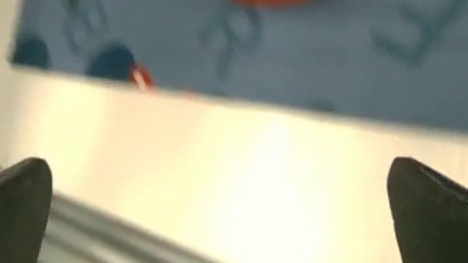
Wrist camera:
- Say whether the arm needs to shift left or right to align with the placemat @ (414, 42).
- Right.
- How much approach distance remains between the fingertips and the placemat?
- ~16.3 cm.
